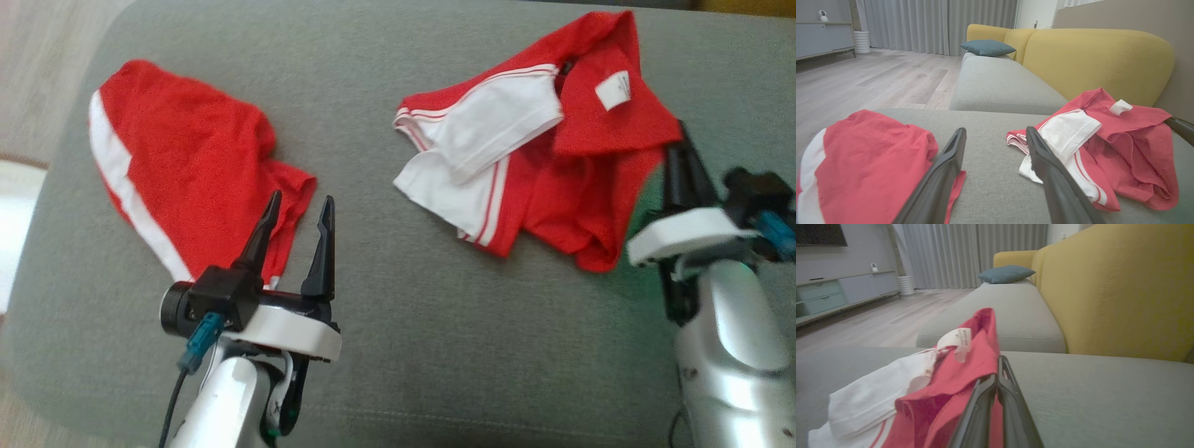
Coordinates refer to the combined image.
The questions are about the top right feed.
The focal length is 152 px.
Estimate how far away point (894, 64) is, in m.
2.174
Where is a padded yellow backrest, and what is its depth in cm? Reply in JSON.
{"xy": [1094, 59], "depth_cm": 65.2}
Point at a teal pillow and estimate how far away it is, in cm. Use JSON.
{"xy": [987, 47], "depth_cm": 158.3}
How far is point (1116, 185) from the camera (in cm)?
22.9
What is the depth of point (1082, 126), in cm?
28.4
